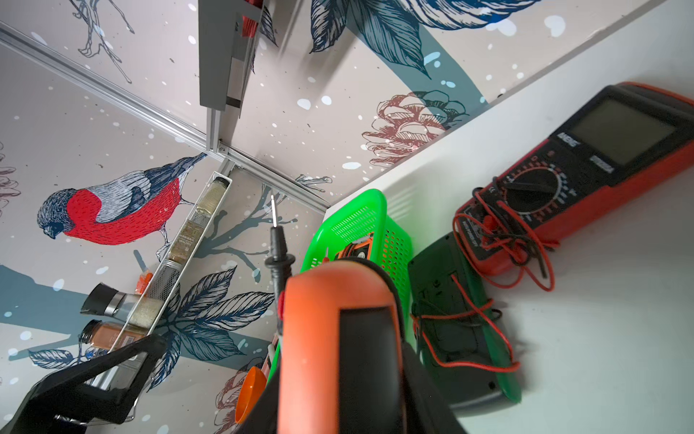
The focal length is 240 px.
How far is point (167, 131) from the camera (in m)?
0.75
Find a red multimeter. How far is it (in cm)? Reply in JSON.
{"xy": [622, 145], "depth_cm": 19.0}
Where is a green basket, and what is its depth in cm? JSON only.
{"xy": [362, 217], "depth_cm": 43.7}
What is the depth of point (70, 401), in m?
0.19
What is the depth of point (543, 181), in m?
0.23
